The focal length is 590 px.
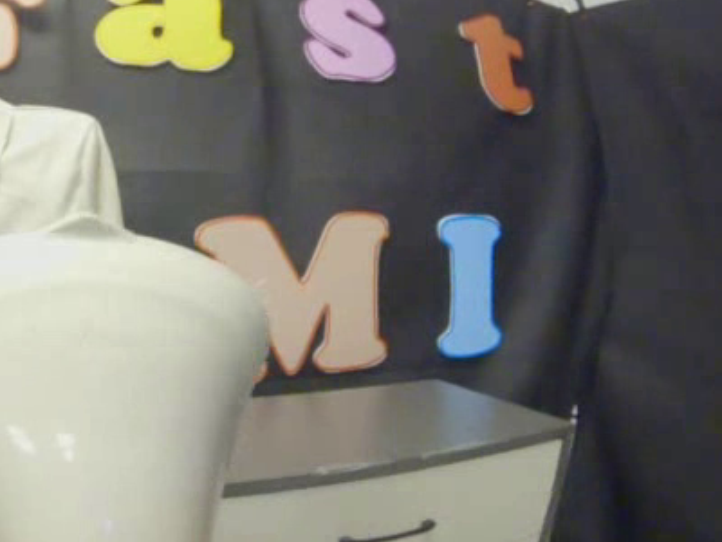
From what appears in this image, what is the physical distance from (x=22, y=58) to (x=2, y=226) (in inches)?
20.47

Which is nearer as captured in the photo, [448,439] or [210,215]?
[448,439]

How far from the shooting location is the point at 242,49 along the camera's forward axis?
37.84 inches

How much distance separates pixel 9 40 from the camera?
769 millimetres

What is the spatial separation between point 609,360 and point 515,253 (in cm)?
41.6

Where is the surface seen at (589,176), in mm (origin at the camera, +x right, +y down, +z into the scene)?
(565, -265, 1327)

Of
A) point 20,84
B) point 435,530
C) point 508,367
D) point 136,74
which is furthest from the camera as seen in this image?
point 508,367

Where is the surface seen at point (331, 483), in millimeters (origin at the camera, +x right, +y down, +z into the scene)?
(-19, 228, 535)

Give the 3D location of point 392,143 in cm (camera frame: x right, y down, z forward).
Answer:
(7.2, -26.6, 108.6)

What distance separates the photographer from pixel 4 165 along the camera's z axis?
18.46 inches

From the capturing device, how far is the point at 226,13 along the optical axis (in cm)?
95.2

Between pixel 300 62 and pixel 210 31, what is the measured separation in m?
0.168

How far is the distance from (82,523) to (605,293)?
1.424 m

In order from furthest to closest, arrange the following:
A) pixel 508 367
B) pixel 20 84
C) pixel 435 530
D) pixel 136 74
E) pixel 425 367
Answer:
1. pixel 508 367
2. pixel 425 367
3. pixel 136 74
4. pixel 20 84
5. pixel 435 530

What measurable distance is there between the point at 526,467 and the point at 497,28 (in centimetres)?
106.5

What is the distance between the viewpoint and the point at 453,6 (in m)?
1.193

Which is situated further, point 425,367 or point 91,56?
point 425,367

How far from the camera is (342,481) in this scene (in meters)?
0.541

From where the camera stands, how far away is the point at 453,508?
613 mm

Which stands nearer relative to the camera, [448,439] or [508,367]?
[448,439]

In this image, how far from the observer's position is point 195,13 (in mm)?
925

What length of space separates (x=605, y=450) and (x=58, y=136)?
4.625ft

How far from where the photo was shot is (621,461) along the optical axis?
4.306 ft
